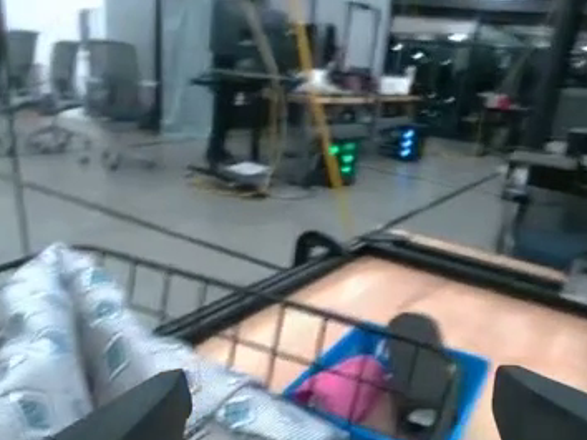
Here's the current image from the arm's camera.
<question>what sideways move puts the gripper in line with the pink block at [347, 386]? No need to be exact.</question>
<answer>Right by 26 millimetres</answer>
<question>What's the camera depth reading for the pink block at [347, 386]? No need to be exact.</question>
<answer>367 millimetres</answer>
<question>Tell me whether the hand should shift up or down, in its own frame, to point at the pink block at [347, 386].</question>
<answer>Down</answer>
